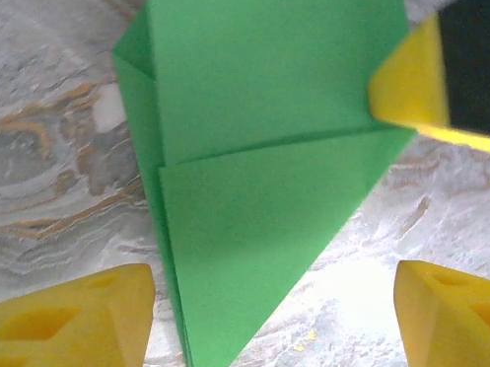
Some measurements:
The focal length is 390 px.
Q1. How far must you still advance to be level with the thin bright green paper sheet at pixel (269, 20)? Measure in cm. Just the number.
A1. 7.7

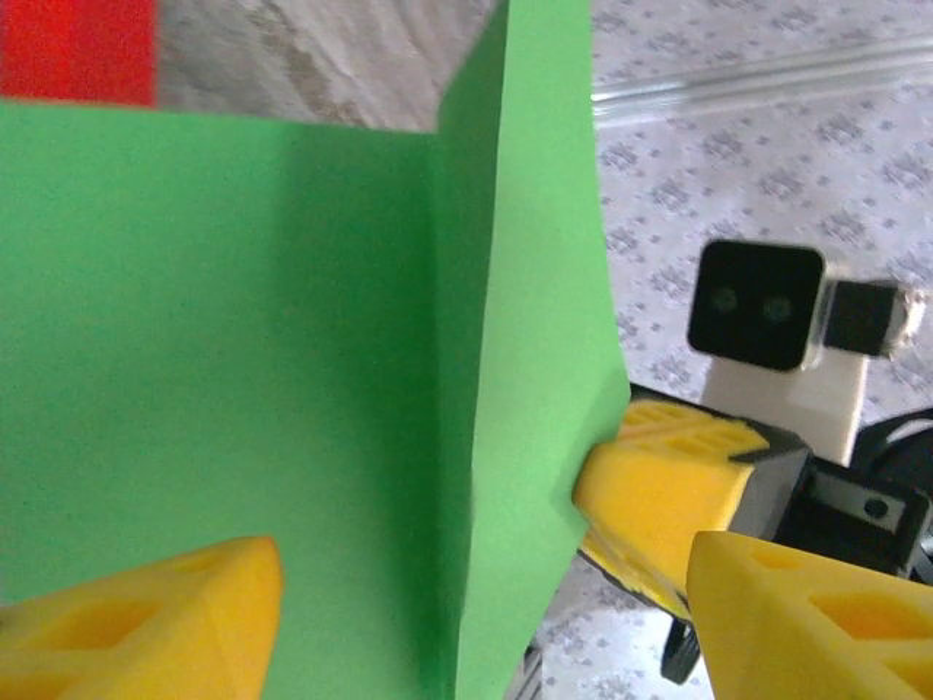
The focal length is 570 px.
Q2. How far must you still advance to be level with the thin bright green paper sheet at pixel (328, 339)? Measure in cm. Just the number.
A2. 4.8

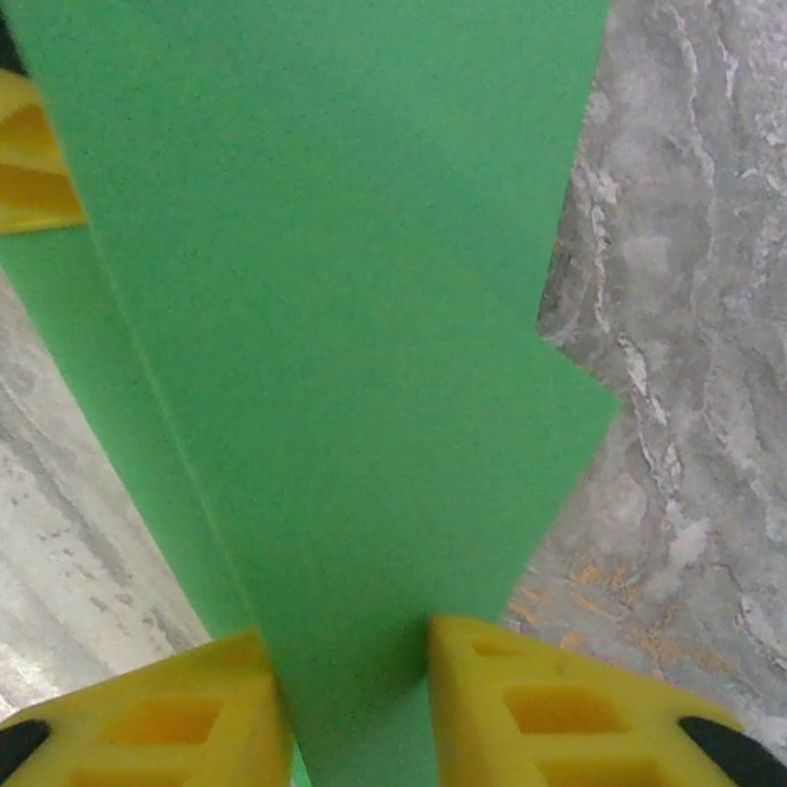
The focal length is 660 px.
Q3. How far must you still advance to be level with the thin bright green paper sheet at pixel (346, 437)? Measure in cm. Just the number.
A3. 0.8

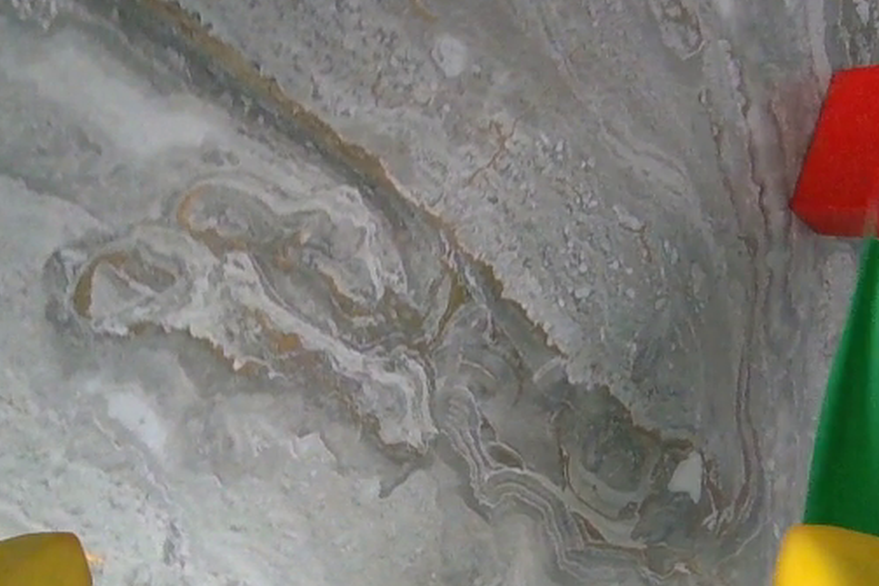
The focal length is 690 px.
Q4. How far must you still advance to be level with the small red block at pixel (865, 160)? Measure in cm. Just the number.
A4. 18.4

